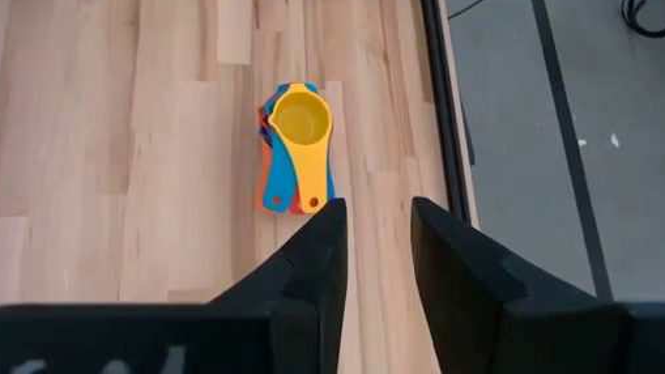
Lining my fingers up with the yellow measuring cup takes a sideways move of 5.7 cm to the left.
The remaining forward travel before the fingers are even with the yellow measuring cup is 35.6 cm.
